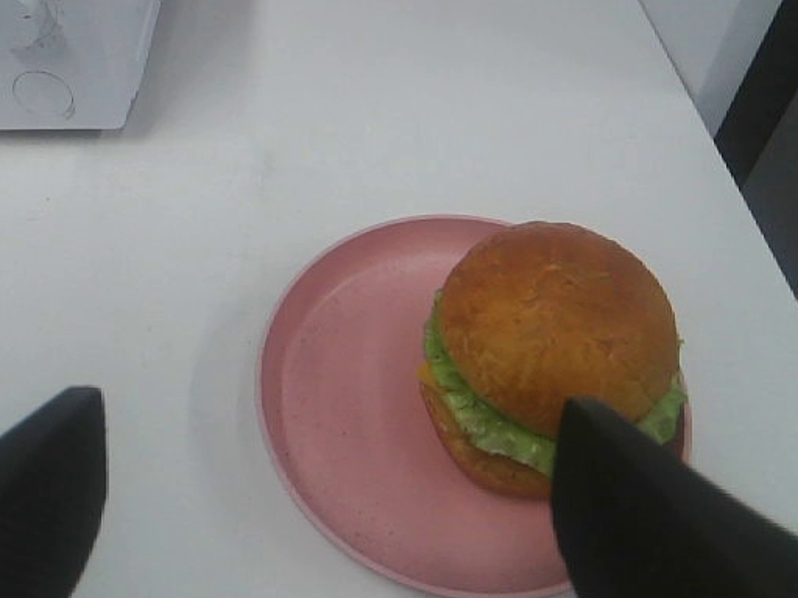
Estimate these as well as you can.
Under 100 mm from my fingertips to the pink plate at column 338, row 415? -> No.
